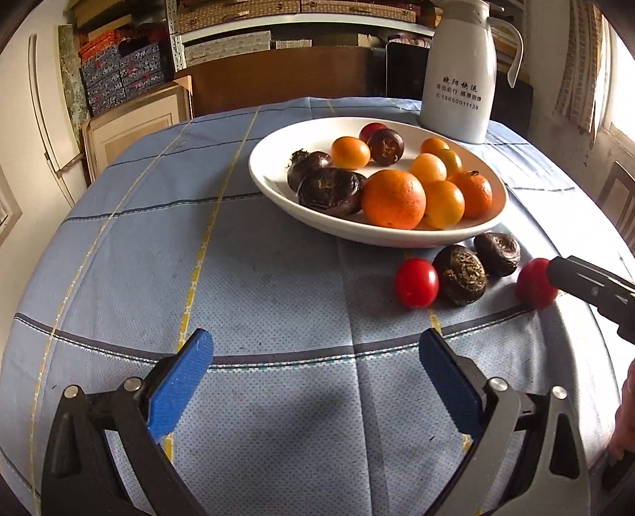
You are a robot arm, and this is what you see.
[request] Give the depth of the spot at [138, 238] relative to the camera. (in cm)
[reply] Approx. 20.4 centimetres
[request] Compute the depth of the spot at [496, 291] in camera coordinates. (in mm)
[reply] Approx. 155 millimetres
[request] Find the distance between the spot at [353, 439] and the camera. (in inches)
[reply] Approx. 3.9 inches
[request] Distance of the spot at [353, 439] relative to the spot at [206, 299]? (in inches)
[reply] Approx. 5.0 inches
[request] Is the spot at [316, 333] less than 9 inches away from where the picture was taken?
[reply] Yes
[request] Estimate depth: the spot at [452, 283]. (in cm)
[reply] Approx. 14.2 centimetres
